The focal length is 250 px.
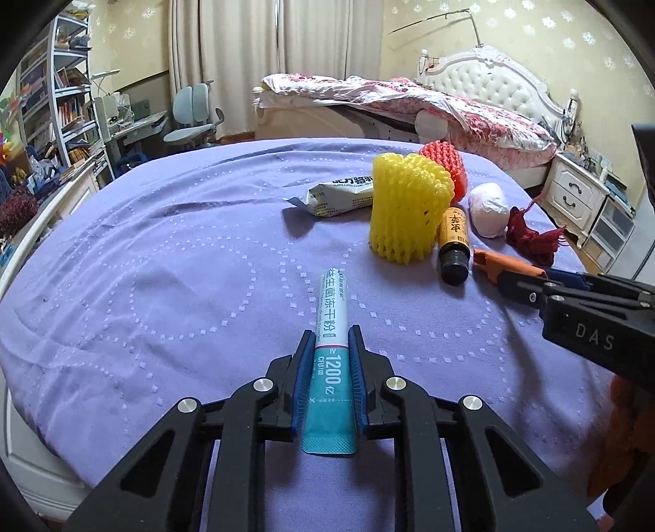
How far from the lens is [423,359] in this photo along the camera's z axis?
120 millimetres

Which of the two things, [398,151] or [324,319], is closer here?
[324,319]

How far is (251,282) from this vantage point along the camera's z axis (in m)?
0.16

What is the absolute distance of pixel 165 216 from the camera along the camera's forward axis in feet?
0.71

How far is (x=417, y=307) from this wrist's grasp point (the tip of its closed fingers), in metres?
0.06

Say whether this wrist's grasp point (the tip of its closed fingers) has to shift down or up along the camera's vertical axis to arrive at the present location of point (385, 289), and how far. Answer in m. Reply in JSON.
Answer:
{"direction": "up", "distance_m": 0.026}

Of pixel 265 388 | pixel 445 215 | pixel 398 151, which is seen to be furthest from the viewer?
pixel 398 151

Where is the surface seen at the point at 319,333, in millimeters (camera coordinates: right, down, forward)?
(-5, 28, 118)

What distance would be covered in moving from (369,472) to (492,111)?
204.8 centimetres

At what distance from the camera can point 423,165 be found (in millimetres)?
148

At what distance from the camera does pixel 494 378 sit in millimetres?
107

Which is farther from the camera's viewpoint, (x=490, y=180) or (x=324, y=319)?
(x=490, y=180)

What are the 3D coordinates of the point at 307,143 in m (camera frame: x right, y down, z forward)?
(-0.034, -0.207, 0.354)

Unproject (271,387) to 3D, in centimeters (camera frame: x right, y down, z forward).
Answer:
(-1.9, 3.7, 7.6)

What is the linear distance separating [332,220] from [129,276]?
17.7 cm

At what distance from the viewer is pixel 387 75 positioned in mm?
2511

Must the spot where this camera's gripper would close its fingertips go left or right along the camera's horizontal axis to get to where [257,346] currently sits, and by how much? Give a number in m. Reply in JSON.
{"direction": "left", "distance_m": 0.037}

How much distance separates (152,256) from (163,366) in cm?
10.6

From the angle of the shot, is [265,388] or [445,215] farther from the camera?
[445,215]

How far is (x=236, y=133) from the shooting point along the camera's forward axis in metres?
2.32

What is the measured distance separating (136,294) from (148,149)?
103.90 inches

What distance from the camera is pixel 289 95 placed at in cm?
112.5

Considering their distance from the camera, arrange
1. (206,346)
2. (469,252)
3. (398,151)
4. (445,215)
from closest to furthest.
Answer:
(206,346) < (469,252) < (445,215) < (398,151)

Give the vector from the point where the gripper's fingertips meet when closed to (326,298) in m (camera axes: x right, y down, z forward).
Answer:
(-0.001, -0.023, 0.004)

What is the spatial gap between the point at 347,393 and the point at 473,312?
99mm

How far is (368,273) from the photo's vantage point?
0.16 meters

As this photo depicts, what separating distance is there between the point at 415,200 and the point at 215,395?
0.516 feet
